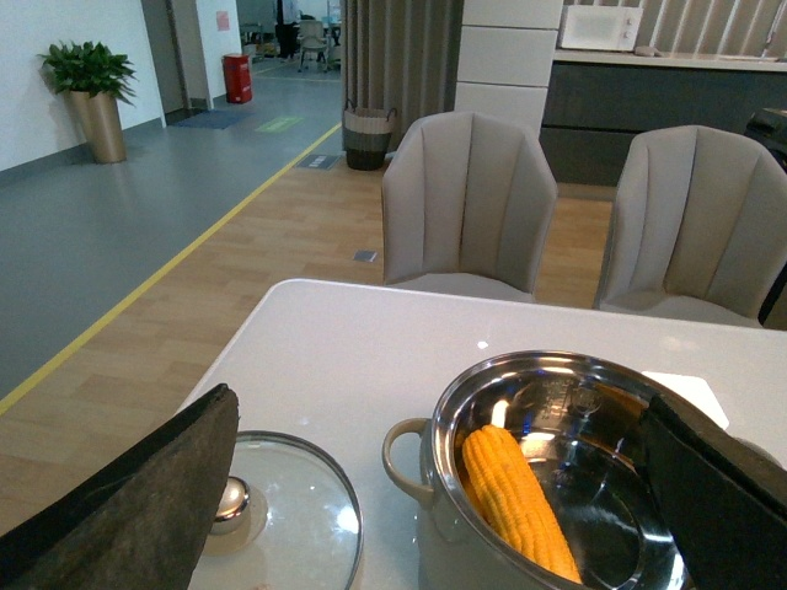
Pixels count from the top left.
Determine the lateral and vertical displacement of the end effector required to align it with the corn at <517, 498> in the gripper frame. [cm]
Jog 8.6 cm right and 24.4 cm down.
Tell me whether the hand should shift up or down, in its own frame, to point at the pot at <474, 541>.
It's down in the gripper's frame.
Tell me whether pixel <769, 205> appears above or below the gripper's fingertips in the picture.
Pixel <769, 205> appears above the gripper's fingertips in the picture.
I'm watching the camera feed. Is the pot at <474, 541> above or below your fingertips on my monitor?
The pot at <474, 541> appears below the fingertips in the photo.
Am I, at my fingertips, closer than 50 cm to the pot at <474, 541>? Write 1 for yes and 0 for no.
1
